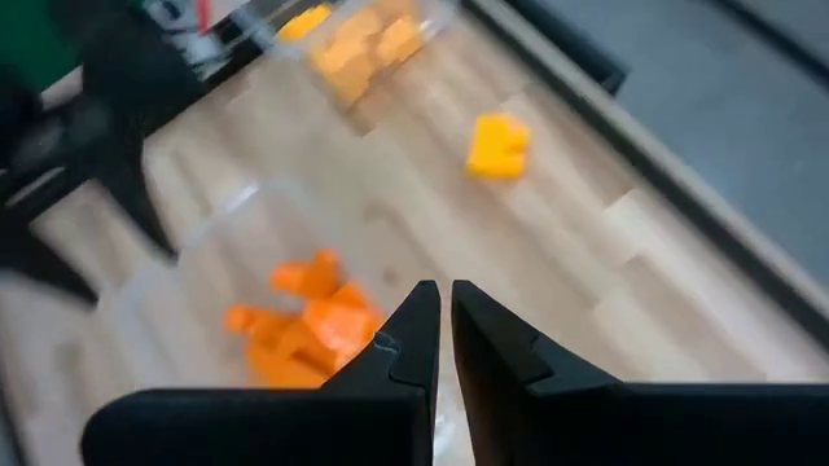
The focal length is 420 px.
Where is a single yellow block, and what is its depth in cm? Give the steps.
Pixel: (499, 144)
Opposite edges: (495, 181), (501, 112)
Size in pixels = sqrt((501 - 495)^2 + (181 - 112)^2) = 69 px
True size: about 7.6 cm
Depth = focal length * true size / size in pixels = 420 * 7.6 / 69 = 46.3 cm
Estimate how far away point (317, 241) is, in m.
0.489
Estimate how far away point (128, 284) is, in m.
0.510
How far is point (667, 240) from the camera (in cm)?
42.8
